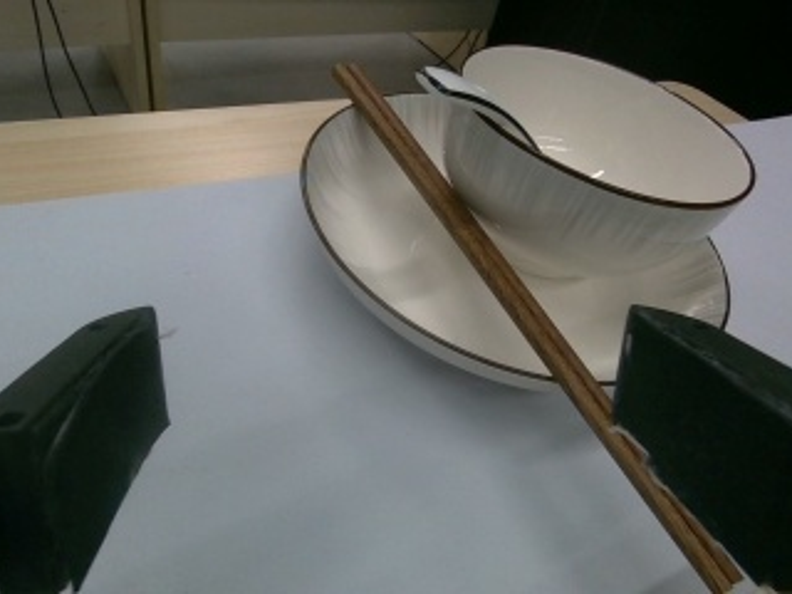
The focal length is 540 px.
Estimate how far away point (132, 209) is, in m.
0.23
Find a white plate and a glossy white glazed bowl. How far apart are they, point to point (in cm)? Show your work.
White plate: pixel (404, 268), depth ≈ 22.1 cm
Glossy white glazed bowl: pixel (597, 206), depth ≈ 17.0 cm
Gap in the image plane ≈ 5.8 cm
Depth gap = 22.1 - 17.0 = 5.1 cm
Straight-line distance = sqrt(gap in the image plane^2 + depth gap^2) = sqrt(5.8^2 + 5.1^2) = 7.7 cm
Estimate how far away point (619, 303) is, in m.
0.23
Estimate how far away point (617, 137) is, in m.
0.24
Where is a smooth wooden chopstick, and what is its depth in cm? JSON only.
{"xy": [714, 565], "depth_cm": 12.9}
